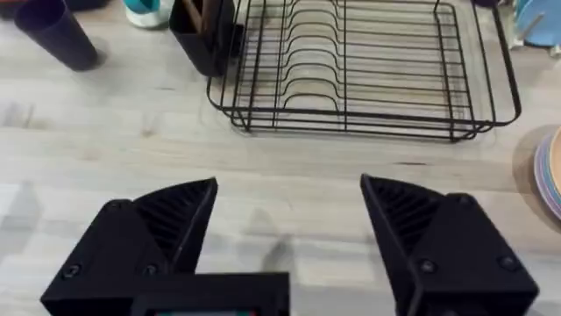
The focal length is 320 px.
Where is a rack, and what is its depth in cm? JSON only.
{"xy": [349, 66], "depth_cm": 54.2}
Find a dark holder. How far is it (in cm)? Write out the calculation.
Pixel: (46, 20)
Edge pixels: (46, 50), (73, 17)
Size in pixels = √((73 - 46)² + (50 - 17)²) = 43 px
Actual size ≈ 6.6 cm
Distance from the camera = focal length · actual size / size in pixels = 320 · 6.6 / 43 = 49.1 cm
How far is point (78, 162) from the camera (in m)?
0.488
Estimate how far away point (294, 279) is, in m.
0.420
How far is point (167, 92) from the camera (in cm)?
53.1
